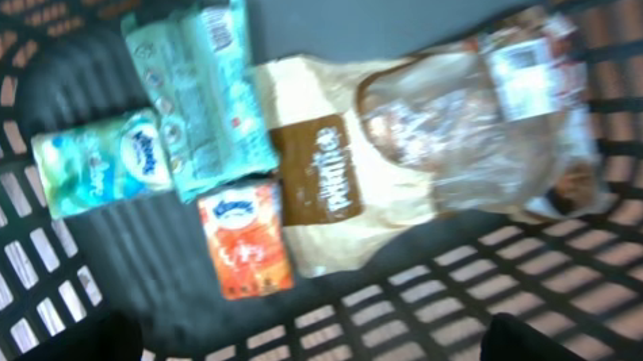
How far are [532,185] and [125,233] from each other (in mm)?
280

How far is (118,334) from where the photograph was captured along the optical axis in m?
0.092

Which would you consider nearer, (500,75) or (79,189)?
(79,189)

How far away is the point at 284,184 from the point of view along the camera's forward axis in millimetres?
292

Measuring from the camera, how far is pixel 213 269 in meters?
0.314

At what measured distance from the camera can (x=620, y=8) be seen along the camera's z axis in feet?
0.864

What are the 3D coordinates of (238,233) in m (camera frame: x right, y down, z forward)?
(-0.053, 0.034, 0.281)

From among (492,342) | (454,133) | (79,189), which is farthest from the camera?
(454,133)

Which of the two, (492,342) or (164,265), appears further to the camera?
(164,265)

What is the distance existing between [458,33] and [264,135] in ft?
0.520

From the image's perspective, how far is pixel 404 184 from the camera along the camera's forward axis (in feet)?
0.945

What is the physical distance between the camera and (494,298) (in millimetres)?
261

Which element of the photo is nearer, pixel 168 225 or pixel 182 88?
pixel 182 88

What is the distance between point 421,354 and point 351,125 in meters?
0.141

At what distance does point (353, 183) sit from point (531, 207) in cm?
12.4

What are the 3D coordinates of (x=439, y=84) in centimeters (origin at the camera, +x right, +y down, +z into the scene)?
(7.7, -6.3, 29.1)

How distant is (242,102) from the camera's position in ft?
0.880

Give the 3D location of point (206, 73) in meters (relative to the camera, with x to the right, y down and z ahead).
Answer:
(-0.071, -0.066, 0.268)

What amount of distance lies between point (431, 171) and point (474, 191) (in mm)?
33

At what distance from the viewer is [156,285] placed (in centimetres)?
31.0

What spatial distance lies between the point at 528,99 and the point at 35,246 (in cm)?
31.4

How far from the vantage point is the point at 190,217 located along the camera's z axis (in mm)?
307

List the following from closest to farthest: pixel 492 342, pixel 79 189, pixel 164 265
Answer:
pixel 492 342
pixel 79 189
pixel 164 265
